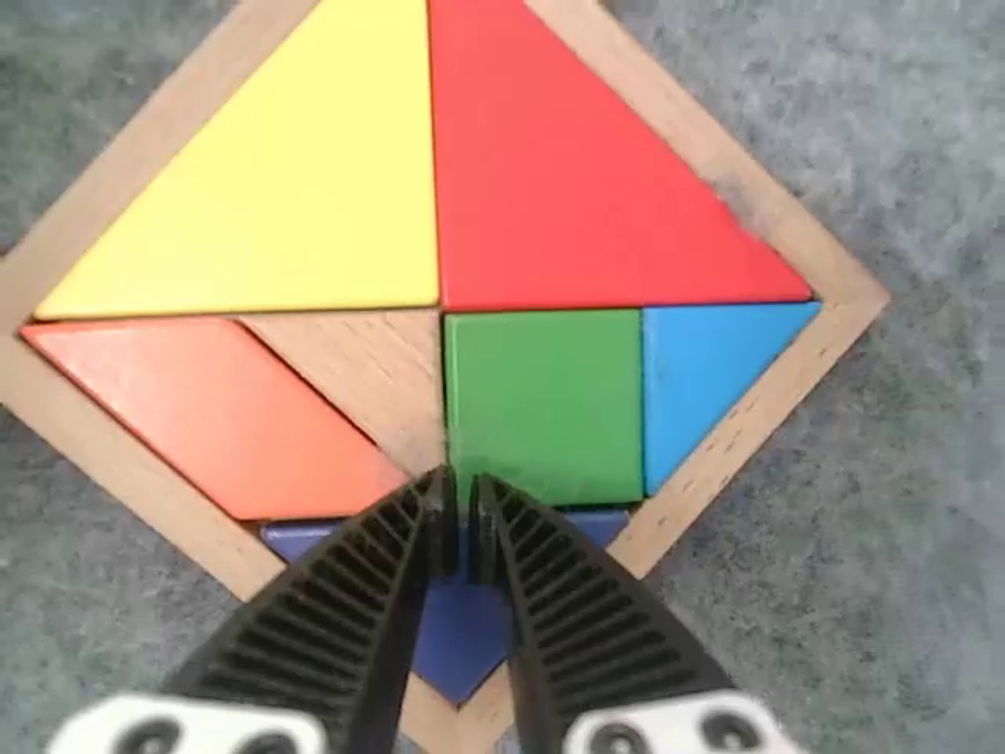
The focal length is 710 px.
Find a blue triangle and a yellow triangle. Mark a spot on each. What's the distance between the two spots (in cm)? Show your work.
Blue triangle: at (707, 354), depth ~ 14.5 cm
Yellow triangle: at (294, 204), depth ~ 13.8 cm
Difference across the image ~ 8.7 cm
Depth difference = 14.5 - 13.8 = 0.7 cm
Distance = sqrt(difference across the image**2 + depth difference**2) = sqrt(8.7**2 + 0.7**2) = 8.7 cm
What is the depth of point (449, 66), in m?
0.139
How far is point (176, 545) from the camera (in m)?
0.139
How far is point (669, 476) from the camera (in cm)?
14.6
